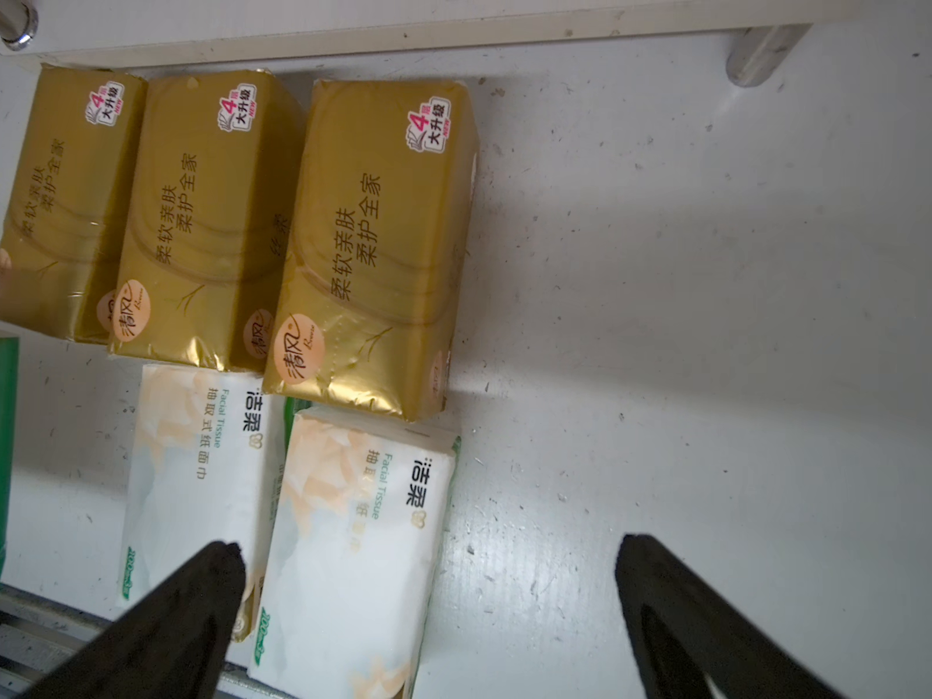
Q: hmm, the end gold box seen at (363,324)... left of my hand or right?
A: left
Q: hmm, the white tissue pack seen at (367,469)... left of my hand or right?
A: left
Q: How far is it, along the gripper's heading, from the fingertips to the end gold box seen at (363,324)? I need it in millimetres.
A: 108 mm
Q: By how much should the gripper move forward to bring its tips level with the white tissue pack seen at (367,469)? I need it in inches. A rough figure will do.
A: 4 in
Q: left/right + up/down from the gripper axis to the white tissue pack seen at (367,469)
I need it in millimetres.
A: 28 mm to the left, then 56 mm down
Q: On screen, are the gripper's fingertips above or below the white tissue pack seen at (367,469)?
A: below
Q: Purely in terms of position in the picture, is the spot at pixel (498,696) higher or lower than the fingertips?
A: lower
